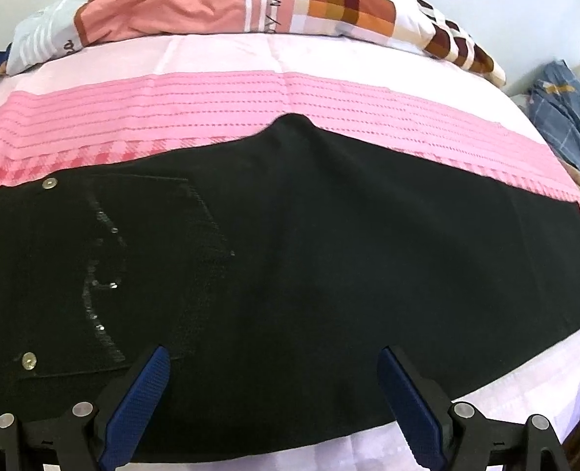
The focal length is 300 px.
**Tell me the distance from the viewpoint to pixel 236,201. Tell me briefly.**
About 0.182m from the camera.

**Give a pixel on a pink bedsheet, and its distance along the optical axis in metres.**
222,100, 0.280m

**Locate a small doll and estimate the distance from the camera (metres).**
I don't see any small doll in this image.

